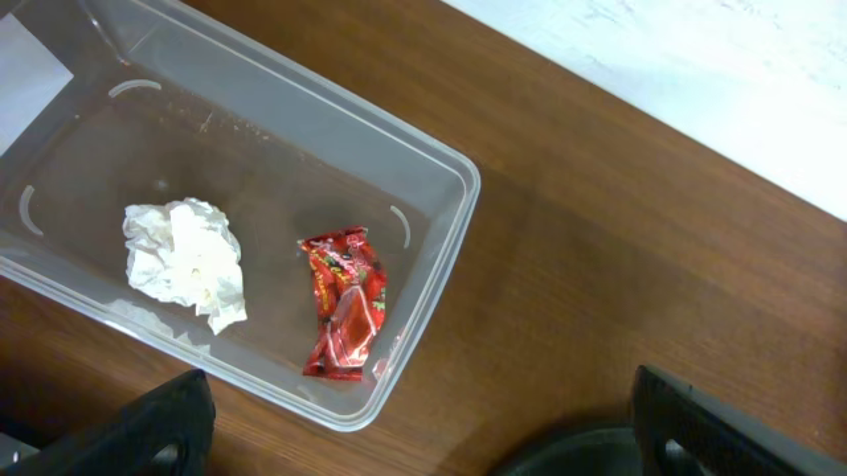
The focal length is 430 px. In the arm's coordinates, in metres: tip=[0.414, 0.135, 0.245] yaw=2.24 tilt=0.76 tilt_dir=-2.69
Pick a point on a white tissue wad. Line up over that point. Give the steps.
White tissue wad: pixel (183, 270)
Going straight down, the gripper lands at: (360, 371)
Error right in the picture ≈ -0.127 m
Error up in the picture ≈ 0.067 m
Picture right, in the arm's axes = (cos(yaw), sin(yaw)) = (cos(2.24), sin(2.24)) = (-0.620, 0.784)
Picture up, in the arm's axes = (-sin(yaw), cos(yaw)) = (-0.784, -0.620)
Move = error right × picture right + error up × picture up = -0.127 × (-0.620, 0.784) + 0.067 × (-0.784, -0.620) = (0.026, -0.141) m
New position = tip + move = (0.414, 0.135) + (0.026, -0.141) = (0.440, -0.006) m
Distance to move = √(0.026² + (-0.141)²) = 0.143 m
Lined up to begin with (within 0.02 m)? 0.143 ≥ 0.02, so no
